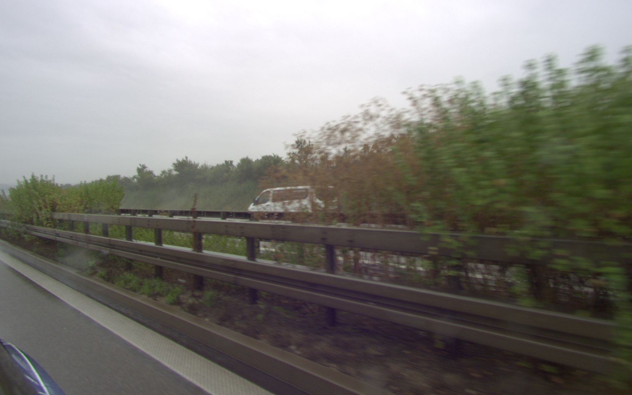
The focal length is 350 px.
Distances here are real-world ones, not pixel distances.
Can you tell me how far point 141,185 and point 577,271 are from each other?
7746 centimetres

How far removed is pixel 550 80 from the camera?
7.23ft

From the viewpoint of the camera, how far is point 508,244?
240 centimetres

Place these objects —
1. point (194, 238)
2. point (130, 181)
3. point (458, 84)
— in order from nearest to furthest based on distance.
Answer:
point (458, 84) → point (194, 238) → point (130, 181)

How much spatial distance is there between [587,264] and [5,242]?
16231 millimetres

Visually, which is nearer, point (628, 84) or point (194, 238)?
point (628, 84)

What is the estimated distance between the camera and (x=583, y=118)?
2122mm

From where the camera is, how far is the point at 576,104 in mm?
2144

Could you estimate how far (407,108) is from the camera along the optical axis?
4243mm

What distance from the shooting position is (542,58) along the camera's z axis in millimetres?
2225

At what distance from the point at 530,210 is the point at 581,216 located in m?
0.27

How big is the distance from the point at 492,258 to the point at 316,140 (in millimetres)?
2640

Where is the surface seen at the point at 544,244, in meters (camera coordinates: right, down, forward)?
(1.40, 0.28, 2.17)

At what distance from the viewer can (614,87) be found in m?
1.94

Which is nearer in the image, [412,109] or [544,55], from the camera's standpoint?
[544,55]

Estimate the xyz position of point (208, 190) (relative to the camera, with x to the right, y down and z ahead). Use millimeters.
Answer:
(-15743, -949, 51145)

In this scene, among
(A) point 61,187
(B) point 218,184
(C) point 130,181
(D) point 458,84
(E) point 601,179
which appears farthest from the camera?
(C) point 130,181

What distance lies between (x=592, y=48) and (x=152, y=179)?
70.2m

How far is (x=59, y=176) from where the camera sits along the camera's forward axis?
1214 centimetres

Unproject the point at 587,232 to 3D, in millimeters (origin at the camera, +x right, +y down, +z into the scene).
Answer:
(1537, 191, 2008)

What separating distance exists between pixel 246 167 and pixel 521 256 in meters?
45.0

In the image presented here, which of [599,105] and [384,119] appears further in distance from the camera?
[384,119]

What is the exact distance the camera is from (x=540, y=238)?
217 centimetres
